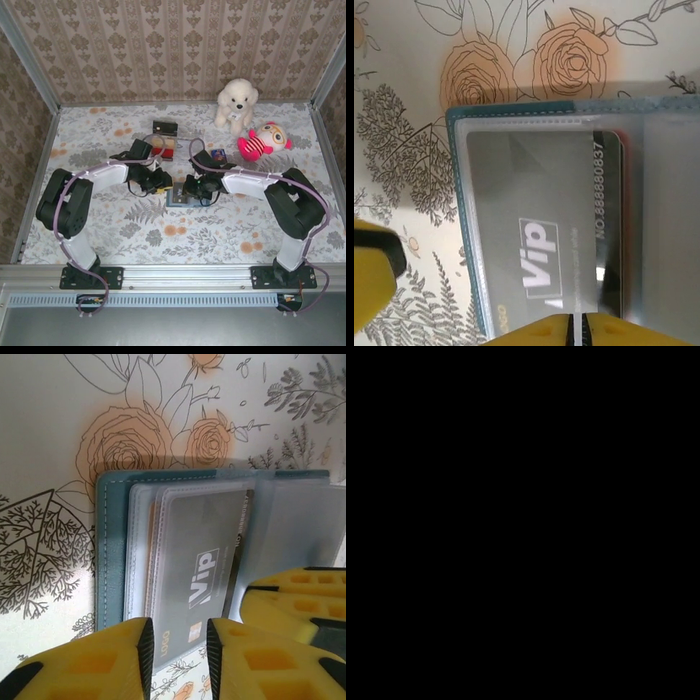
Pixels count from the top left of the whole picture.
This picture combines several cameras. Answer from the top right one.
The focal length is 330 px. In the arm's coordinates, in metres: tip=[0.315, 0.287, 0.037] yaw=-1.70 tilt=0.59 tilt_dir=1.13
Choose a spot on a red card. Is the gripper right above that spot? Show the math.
Red card: at (628, 220)
Spot straight below the gripper: (597, 308)
Offset right in the image ≈ 0.009 m
Offset up in the image ≈ 0.030 m
Image right, in the arm's axes = (cos(yaw), sin(yaw)) = (cos(-1.70), sin(-1.70)) = (-0.129, -0.992)
Image up, in the arm's axes = (-sin(yaw), cos(yaw)) = (0.992, -0.129)
Move = offset right · image right + offset up · image up = 0.009 · (-0.129, -0.992) + 0.030 · (0.992, -0.129) = (0.029, -0.013) m
New position = tip + move = (0.315, 0.287) + (0.029, -0.013) = (0.344, 0.274) m
Length of the move = √(0.029² + (-0.013)²) = 0.032 m
Lined up (within 0.02 m)? 0.032 ≥ 0.02, so no
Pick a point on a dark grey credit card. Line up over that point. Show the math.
Dark grey credit card: at (538, 228)
Spot straight below the gripper: (597, 308)
Offset right in the image ≈ -0.020 m
Offset up in the image ≈ 0.024 m
Image right, in the arm's axes = (cos(yaw), sin(yaw)) = (cos(-1.70), sin(-1.70)) = (-0.129, -0.992)
Image up, in the arm's axes = (-sin(yaw), cos(yaw)) = (0.992, -0.129)
Move = offset right · image right + offset up · image up = -0.020 · (-0.129, -0.992) + 0.024 · (0.992, -0.129) = (0.026, 0.017) m
New position = tip + move = (0.315, 0.287) + (0.026, 0.017) = (0.341, 0.304) m
Length of the move = √(0.026² + 0.017²) = 0.031 m
Lined up already (within 0.02 m)? 0.031 ≥ 0.02, so no
